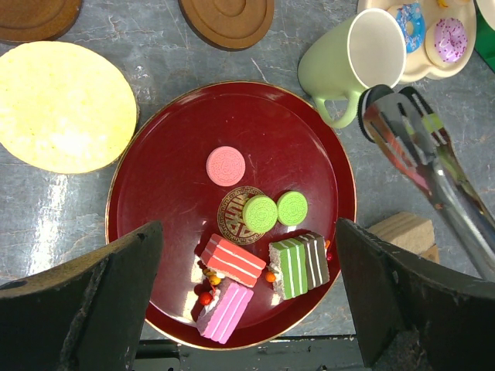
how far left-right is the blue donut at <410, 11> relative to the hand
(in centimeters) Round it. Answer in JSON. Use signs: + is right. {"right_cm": 22}
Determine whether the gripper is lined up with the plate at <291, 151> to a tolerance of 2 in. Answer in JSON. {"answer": false}
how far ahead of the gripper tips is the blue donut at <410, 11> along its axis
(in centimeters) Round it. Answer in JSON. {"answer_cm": 36}
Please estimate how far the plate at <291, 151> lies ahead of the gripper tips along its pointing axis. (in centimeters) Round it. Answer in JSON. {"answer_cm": 20}
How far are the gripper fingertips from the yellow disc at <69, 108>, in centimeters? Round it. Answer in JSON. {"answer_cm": 19}
